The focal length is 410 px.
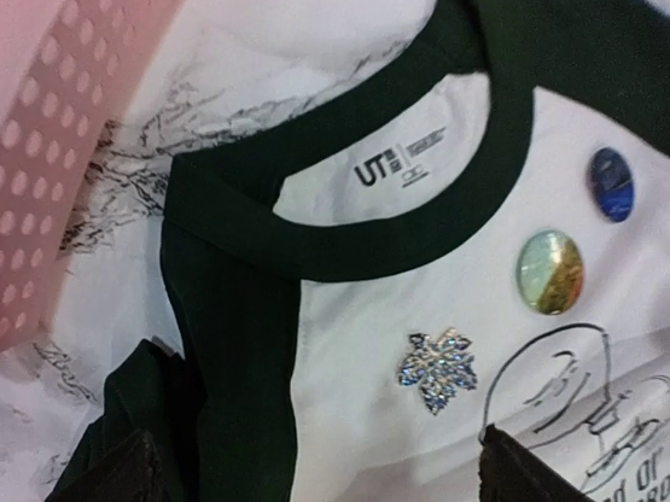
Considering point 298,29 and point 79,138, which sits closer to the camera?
point 79,138

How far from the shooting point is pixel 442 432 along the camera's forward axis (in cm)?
18.9

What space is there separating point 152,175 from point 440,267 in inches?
5.49

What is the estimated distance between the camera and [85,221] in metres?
0.17

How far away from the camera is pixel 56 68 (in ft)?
0.35

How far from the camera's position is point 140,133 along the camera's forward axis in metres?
0.17

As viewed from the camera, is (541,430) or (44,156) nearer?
(44,156)

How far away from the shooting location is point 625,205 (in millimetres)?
202

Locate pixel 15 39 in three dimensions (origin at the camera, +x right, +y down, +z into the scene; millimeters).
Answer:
(-99, -66, 89)

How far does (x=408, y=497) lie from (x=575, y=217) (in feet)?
0.57

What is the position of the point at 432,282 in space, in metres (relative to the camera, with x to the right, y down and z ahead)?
(0.046, 0.015, 0.189)

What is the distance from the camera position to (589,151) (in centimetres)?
20.1

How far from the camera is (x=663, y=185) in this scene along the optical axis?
21.1cm

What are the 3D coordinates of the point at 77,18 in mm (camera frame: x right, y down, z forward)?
(-86, -79, 105)

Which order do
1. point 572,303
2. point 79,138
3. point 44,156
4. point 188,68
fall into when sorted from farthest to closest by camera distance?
point 572,303
point 188,68
point 79,138
point 44,156

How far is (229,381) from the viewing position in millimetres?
154

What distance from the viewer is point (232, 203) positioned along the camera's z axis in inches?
6.45

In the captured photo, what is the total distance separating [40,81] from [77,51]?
22 mm

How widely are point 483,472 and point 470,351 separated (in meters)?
0.10

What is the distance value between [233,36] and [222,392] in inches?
6.36

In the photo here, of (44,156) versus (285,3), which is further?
(285,3)

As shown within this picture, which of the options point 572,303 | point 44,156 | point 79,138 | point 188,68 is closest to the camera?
point 44,156

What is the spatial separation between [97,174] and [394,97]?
146mm
